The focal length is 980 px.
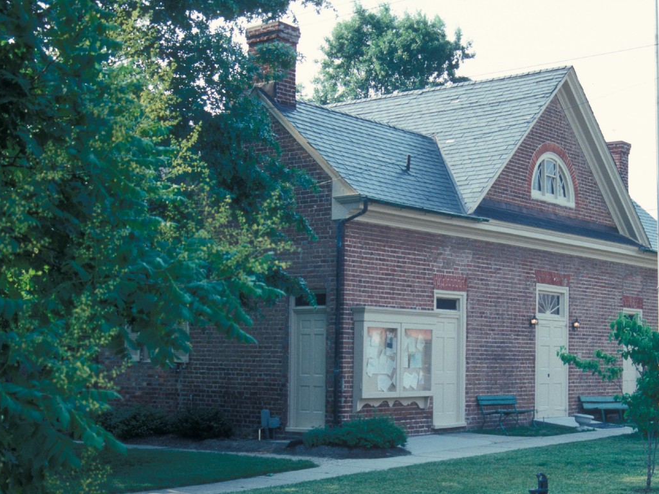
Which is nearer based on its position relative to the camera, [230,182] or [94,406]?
[94,406]

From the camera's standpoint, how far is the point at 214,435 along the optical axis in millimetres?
16945

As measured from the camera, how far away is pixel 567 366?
2177 cm

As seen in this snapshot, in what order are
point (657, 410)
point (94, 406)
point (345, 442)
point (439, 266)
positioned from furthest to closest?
point (439, 266) → point (345, 442) → point (657, 410) → point (94, 406)

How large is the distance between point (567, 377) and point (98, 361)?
10.2 meters

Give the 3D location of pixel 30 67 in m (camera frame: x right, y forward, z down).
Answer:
(-1.27, 4.17, -0.76)

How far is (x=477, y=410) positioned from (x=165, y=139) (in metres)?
11.4

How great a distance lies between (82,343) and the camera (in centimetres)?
391

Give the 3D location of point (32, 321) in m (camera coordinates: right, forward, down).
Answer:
(-1.18, 3.90, 0.29)

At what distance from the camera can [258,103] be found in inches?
554

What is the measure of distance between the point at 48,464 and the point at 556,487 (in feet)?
29.3

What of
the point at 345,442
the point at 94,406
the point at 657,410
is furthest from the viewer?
the point at 345,442

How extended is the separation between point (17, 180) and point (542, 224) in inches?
693

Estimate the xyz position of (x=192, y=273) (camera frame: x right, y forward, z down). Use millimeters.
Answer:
(-579, 4163, 110)

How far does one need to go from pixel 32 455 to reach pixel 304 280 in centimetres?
1310

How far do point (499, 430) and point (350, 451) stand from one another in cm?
508

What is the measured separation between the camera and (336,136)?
18421 mm

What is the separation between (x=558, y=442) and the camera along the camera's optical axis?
17300 mm

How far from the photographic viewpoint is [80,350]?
3.93 m

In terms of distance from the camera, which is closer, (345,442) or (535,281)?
(345,442)

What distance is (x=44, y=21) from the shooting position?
191 inches

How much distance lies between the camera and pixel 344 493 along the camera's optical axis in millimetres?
10905
